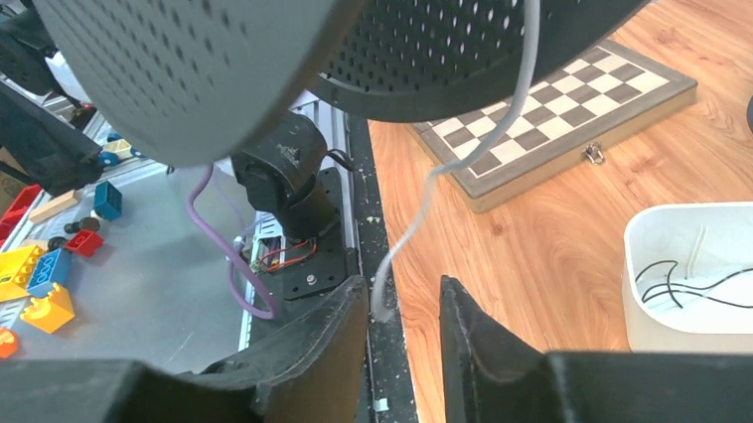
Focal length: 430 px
Question: What is the depth gap between the gripper fingertips and the white tray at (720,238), along the approach direction only? Tell me briefly.
Answer: 12.1 cm along the approach axis.

Question: How far do I need to slide sideways to line up with the white tray? Tell me briefly.
Answer: I'd say 23.4 cm to the right.

